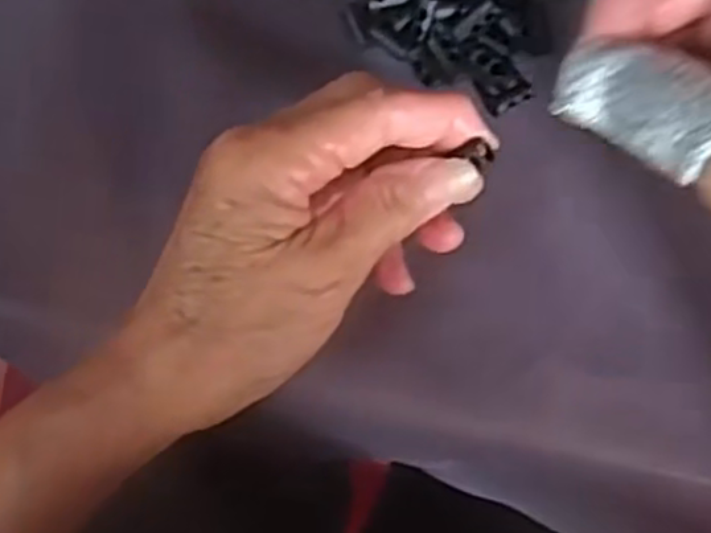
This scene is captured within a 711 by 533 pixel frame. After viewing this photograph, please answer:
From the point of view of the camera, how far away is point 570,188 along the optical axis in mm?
341

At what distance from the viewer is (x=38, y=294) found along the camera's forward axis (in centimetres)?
33.3

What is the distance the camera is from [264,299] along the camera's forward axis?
261 millimetres

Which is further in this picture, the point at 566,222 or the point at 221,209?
the point at 566,222

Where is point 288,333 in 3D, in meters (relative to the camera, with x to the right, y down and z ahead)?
(-0.020, 0.020, 0.268)

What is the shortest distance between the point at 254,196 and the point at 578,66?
0.300 ft

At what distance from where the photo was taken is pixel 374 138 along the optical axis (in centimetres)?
27.7

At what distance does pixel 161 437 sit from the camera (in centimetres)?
26.7

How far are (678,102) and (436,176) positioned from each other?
0.224 feet

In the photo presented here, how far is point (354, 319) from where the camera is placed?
32.2 cm

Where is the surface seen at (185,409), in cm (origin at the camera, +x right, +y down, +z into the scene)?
(-5.0, 4.2, 26.4)

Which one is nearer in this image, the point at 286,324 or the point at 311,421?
the point at 286,324

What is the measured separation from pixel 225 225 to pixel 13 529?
4.38 inches

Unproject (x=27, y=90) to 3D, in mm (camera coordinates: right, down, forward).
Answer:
(-121, -65, 327)

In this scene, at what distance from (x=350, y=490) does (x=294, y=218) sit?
0.258 meters

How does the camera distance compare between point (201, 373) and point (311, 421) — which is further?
point (311, 421)

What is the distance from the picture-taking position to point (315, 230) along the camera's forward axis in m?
0.272

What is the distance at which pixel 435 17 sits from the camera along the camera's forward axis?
34.5 centimetres

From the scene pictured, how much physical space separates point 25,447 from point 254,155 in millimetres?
109

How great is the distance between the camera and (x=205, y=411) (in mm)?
269
